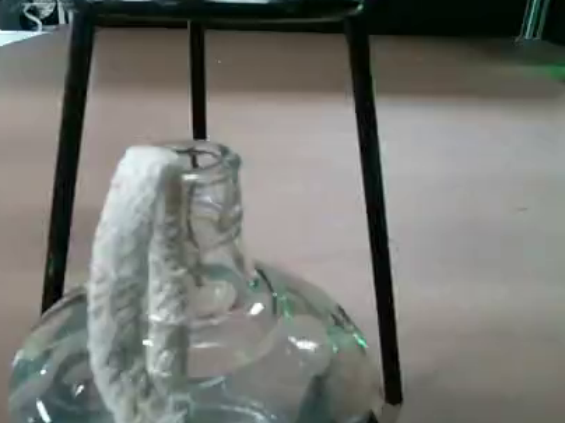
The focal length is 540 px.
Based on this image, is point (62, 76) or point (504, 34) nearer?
point (62, 76)

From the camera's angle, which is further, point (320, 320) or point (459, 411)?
point (459, 411)

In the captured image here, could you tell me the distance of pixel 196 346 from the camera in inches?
4.03

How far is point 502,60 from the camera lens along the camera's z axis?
0.99 m

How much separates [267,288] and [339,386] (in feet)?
0.08

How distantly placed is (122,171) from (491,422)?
0.14m

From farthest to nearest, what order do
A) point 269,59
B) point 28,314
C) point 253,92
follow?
point 269,59
point 253,92
point 28,314

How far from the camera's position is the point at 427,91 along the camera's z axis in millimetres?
692

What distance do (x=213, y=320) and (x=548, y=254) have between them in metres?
0.24

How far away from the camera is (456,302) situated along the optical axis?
9.64 inches

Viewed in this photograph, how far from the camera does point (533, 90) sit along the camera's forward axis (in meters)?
0.73

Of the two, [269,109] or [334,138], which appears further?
[269,109]

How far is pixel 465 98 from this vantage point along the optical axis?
2.175 ft

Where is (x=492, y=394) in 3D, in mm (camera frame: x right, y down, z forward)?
(72, 63, 192)

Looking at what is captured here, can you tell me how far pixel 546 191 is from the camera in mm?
383

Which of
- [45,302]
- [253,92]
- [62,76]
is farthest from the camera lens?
[62,76]

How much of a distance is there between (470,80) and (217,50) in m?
0.44

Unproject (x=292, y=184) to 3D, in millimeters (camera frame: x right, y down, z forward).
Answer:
(6, -18, 369)

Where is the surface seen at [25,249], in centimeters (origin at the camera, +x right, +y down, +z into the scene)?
(-13.1, 1.9, 26.5)

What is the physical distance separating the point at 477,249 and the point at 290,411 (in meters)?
0.22

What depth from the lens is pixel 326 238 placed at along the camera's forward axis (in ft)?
0.97

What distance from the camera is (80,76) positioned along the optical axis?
13.0 centimetres

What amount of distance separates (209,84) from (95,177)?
351 millimetres
